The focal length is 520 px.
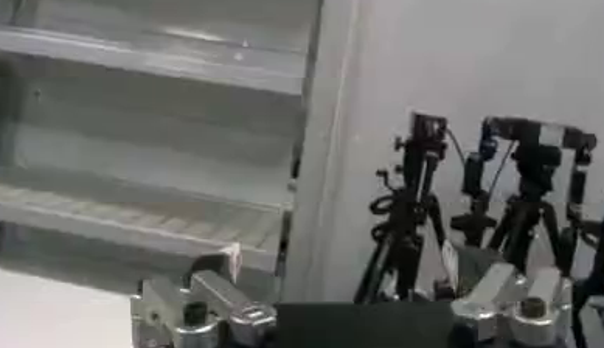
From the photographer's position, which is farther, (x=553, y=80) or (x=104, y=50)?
(x=553, y=80)

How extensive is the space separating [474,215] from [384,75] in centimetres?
58.2

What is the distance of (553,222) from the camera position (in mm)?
1145

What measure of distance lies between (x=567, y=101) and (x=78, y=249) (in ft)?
4.880

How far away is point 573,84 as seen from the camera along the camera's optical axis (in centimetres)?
147.0

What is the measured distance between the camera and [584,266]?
4.613 ft

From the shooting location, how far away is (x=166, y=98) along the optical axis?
1.454 metres

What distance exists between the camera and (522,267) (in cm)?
117.0

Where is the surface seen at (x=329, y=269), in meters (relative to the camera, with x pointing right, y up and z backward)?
(0.086, -0.284, -1.552)

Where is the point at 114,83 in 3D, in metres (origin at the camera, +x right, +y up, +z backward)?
(-0.528, 0.257, -1.476)

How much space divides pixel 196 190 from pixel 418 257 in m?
0.694

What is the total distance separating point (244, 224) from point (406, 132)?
58.0 cm

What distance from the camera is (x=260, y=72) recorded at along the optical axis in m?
1.064

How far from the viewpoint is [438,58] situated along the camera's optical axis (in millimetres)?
1503

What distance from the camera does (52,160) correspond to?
60.18 inches

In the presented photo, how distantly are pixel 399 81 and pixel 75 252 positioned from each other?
1056mm

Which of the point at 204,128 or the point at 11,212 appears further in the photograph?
the point at 204,128

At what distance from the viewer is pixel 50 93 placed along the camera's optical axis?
4.960ft

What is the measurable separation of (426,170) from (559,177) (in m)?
0.532

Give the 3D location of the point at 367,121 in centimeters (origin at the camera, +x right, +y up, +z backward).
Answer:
(19.7, 15.6, -152.6)
